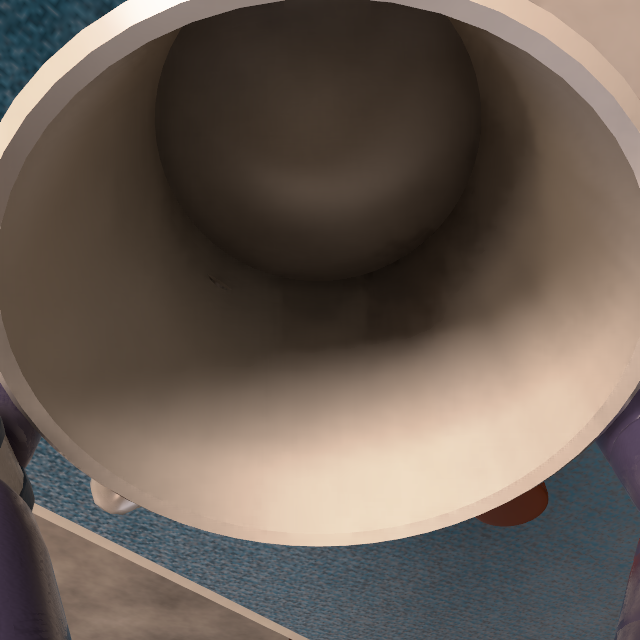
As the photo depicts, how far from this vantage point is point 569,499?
1.547ft

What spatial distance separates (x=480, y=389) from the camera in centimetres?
12.2

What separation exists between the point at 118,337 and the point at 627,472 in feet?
0.32

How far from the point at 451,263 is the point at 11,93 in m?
0.26

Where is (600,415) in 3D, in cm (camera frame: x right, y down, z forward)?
(4.5, 1.5, 9.3)

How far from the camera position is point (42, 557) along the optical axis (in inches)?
2.71

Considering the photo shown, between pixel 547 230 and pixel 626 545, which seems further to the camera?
pixel 626 545

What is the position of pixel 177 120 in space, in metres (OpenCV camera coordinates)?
(-0.038, -0.053, 0.152)

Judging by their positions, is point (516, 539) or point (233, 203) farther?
point (516, 539)

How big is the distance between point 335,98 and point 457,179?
4.2 cm

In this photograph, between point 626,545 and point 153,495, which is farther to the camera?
point 626,545

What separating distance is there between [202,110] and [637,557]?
0.14m

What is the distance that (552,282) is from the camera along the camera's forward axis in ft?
0.37

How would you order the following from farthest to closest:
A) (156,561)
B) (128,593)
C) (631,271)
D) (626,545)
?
(128,593), (156,561), (626,545), (631,271)

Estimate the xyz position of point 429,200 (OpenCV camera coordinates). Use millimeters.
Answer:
(32, -35, 167)

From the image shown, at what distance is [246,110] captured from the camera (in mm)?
151

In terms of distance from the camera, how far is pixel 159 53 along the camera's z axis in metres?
0.13

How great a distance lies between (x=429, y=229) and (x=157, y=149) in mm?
81

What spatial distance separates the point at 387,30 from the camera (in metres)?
0.14

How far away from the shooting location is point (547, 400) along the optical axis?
0.10m

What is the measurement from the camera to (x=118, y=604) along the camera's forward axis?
2.19 m

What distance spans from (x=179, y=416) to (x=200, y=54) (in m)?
0.09

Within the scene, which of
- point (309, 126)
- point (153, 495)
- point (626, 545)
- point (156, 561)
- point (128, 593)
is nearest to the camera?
point (153, 495)
